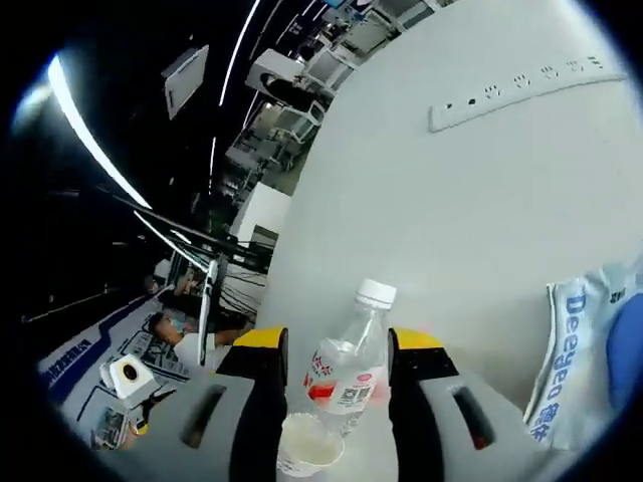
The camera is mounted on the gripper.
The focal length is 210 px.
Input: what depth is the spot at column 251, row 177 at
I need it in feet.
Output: About 15.2 ft
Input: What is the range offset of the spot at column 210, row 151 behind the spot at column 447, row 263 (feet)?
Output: About 12.9 ft
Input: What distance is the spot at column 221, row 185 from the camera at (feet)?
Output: About 14.3 ft
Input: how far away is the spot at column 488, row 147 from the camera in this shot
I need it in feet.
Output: About 0.5 ft
